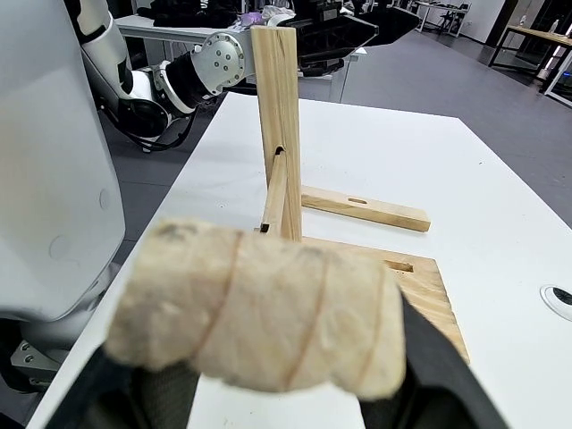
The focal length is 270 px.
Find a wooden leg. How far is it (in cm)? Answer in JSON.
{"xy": [273, 44], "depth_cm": 19.7}
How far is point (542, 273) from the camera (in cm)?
35.7
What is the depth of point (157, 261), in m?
0.064
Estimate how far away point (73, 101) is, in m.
0.210
